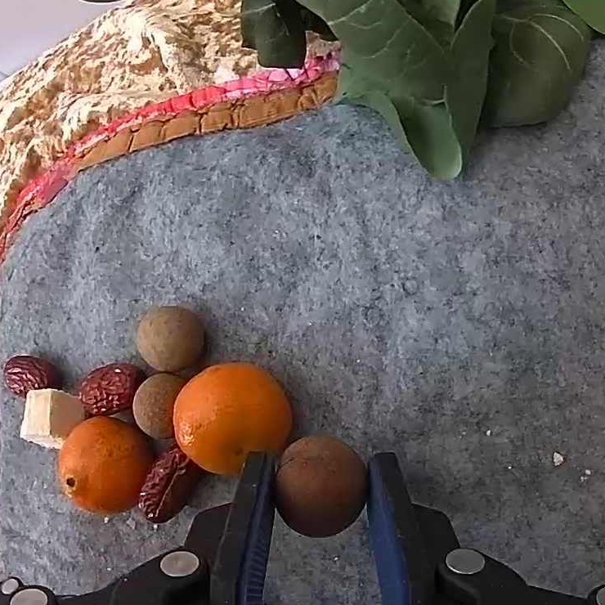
Looking at the picture, what's the actual width of the tan round fruit @ column 319, row 475? Use centimeters. Answer in JSON.
=> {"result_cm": 2.1}
I need to know which is nearer the camera, the small orange @ column 232, row 409 or the tan round fruit @ column 319, row 475. Answer in JSON.
=> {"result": "tan round fruit"}
distance the tan round fruit @ column 319, row 475 and the small orange @ column 232, row 409
Use centimeters. Answer in JSON.
=> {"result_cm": 3.6}
